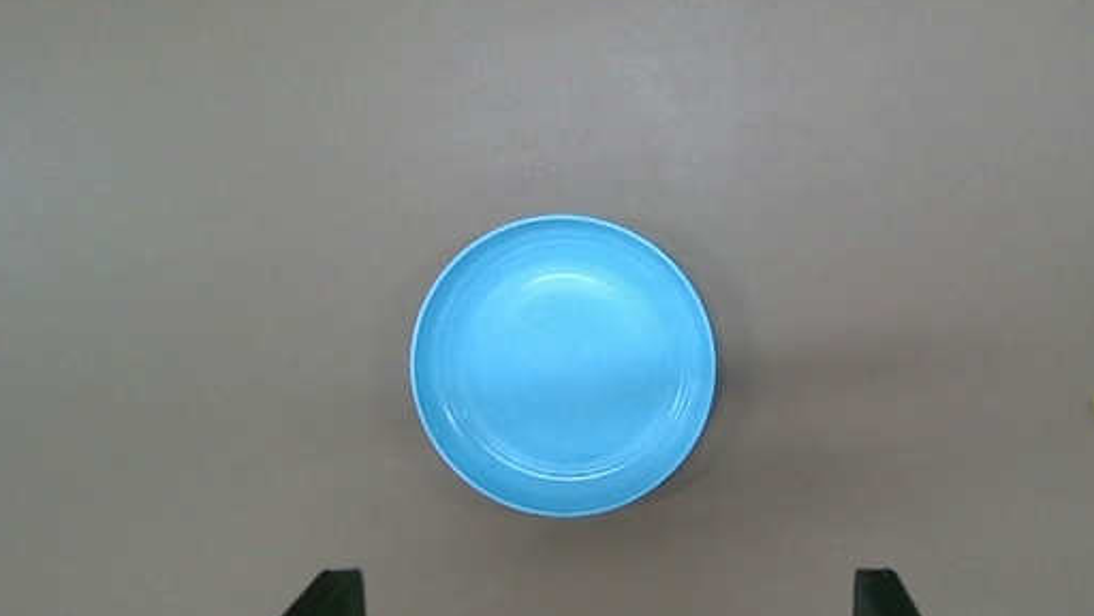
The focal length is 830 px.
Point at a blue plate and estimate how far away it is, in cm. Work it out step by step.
Location: (560, 341)
Endpoints: (411, 366), (714, 366)
Apparent span = 714 - 411 = 303 px
Real span ≈ 19.6 cm
Depth = focal length × real span / apparent span = 830 × 19.6 / 303 = 53.7 cm
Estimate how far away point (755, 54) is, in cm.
54.4
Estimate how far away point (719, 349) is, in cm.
55.8
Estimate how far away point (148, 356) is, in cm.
55.5
